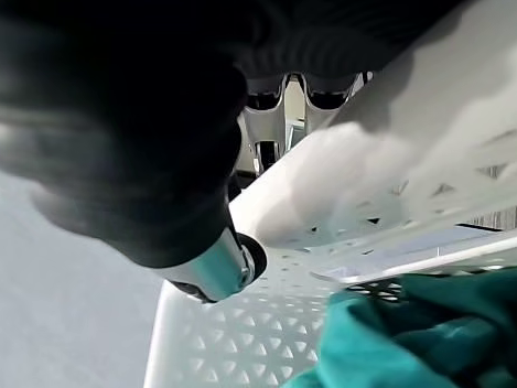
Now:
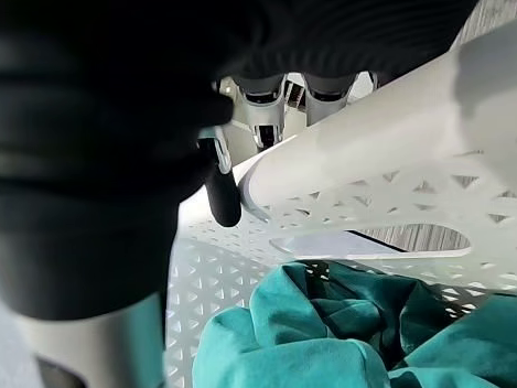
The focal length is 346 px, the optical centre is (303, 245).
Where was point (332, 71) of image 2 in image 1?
on the gripper
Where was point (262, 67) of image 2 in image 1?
on the gripper
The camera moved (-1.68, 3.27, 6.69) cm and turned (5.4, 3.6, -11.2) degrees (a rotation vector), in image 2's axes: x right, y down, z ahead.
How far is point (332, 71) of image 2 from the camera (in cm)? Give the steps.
Match in image 1: it moves with the camera, so can't triangulate
Estimated depth: about 8.6 cm
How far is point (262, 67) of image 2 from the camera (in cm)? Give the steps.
Match in image 1: it moves with the camera, so can't triangulate
Estimated depth: about 8.0 cm
